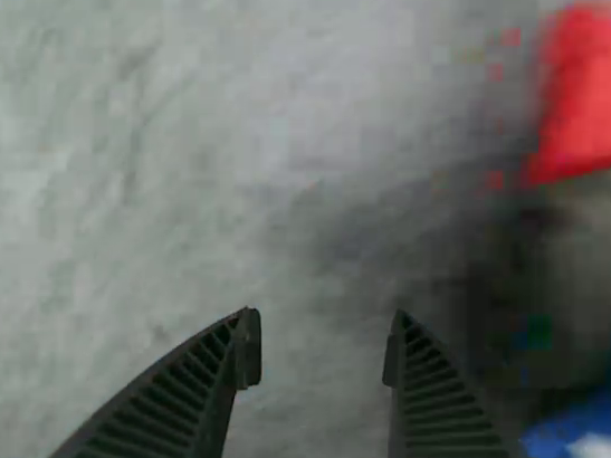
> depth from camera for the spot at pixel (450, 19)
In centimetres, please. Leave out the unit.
17.7
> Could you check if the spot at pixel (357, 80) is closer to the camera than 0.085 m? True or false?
false
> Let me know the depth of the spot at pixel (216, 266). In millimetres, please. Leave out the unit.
169
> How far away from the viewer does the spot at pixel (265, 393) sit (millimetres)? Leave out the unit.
177
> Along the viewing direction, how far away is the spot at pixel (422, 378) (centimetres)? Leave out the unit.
10.3
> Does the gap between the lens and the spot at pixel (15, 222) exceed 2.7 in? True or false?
true
